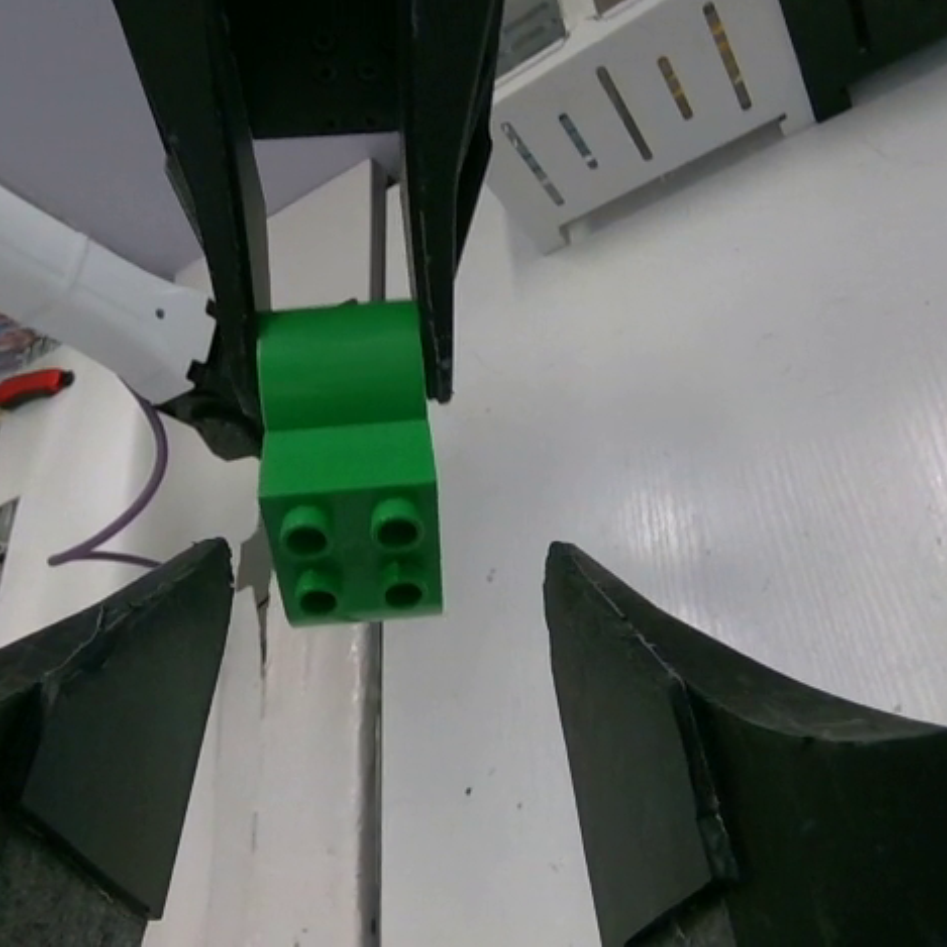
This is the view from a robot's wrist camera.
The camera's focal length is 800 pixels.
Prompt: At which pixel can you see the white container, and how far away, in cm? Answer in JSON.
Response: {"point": [651, 110], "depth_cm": 47.1}

